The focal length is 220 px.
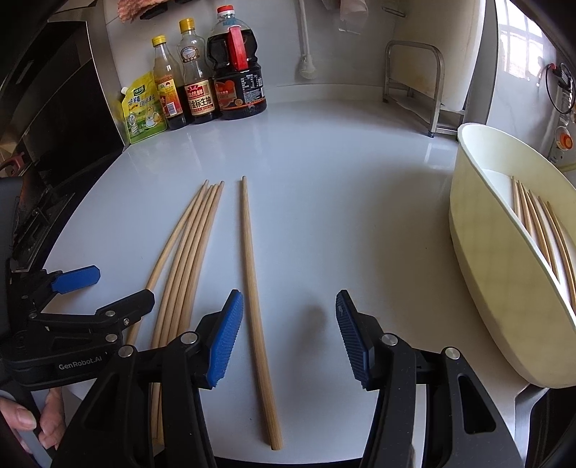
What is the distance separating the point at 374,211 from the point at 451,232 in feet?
0.236

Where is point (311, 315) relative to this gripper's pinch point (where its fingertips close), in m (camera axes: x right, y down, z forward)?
(0.013, 0.007, 0.003)

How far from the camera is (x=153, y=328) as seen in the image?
0.434ft

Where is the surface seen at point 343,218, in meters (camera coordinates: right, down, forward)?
(0.046, -0.023, 0.182)

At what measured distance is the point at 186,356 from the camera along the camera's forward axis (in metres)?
0.065

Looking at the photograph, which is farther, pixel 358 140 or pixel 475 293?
pixel 358 140

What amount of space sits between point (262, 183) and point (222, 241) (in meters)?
0.080

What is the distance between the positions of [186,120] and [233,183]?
0.332m

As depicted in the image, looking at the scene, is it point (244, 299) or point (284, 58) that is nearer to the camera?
point (244, 299)

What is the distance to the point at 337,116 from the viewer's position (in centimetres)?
34.3

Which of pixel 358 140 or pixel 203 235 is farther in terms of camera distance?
pixel 358 140

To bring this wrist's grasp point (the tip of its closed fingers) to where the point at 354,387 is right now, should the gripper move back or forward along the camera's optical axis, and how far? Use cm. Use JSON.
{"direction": "back", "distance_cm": 2.8}

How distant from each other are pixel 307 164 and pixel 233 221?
0.111 m

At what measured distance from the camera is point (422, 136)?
0.941 feet

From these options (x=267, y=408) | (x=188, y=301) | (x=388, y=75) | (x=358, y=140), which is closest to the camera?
(x=267, y=408)

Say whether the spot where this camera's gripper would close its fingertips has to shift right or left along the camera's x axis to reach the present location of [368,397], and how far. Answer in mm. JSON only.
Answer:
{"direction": "right", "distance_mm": 43}

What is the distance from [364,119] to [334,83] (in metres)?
0.170

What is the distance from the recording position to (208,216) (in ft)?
0.636

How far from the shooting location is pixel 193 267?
0.520ft

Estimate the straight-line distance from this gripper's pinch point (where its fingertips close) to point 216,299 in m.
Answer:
0.054

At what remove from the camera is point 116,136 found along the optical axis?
38.1 cm

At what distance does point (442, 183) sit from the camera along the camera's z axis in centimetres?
20.4

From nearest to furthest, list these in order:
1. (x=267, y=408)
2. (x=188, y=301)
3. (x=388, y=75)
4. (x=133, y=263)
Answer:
(x=267, y=408) → (x=188, y=301) → (x=133, y=263) → (x=388, y=75)

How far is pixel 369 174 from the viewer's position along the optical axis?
21.9 cm

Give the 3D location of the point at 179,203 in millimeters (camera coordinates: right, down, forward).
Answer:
(-121, -46, 221)

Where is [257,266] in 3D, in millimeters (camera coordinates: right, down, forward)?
(-23, 15, 160)

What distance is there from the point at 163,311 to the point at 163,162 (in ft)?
0.908
